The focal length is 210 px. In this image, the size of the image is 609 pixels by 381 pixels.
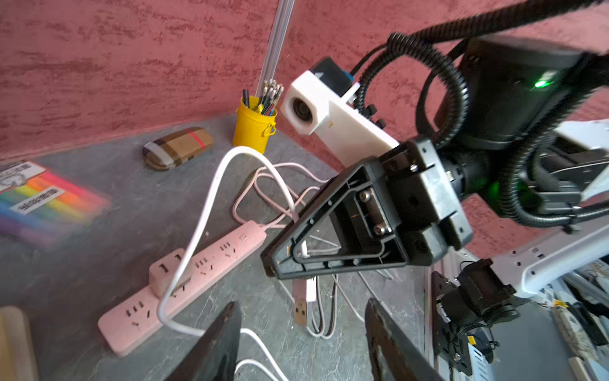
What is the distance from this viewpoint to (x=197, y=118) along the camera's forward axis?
0.628 m

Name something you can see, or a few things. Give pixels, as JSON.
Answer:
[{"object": "marker pack", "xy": [46, 201]}]

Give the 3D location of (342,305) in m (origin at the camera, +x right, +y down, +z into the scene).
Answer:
(0.072, 0.196, 0.384)

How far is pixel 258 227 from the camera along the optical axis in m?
0.395

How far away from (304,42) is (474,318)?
2.595 ft

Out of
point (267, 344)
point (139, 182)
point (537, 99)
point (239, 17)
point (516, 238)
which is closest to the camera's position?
point (537, 99)

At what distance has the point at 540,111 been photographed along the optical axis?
0.441 ft

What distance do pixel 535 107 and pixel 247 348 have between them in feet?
1.185

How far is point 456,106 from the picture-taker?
136mm

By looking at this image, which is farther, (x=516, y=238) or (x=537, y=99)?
(x=516, y=238)

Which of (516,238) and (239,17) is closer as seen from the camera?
(239,17)

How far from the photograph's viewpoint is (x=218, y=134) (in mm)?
593

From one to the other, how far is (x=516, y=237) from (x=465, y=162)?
0.698m

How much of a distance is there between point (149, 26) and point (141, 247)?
1.244 ft

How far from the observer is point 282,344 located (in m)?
0.303

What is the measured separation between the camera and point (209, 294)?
1.018 ft

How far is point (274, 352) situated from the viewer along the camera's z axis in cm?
29.4

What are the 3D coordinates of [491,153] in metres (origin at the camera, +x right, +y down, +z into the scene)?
(0.141, -0.025, 0.160)
